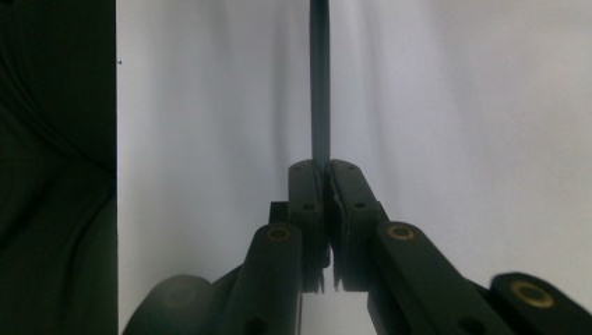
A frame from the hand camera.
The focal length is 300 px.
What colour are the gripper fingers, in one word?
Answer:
Black
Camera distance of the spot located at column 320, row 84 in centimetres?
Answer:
9.4
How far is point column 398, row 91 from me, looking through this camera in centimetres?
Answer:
17.2
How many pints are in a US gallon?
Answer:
There are eight pints in a US gallon.
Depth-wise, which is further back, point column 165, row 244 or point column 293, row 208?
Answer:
point column 165, row 244
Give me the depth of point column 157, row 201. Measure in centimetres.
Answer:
16.3
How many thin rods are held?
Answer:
Just one
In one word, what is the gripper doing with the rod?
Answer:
Holding
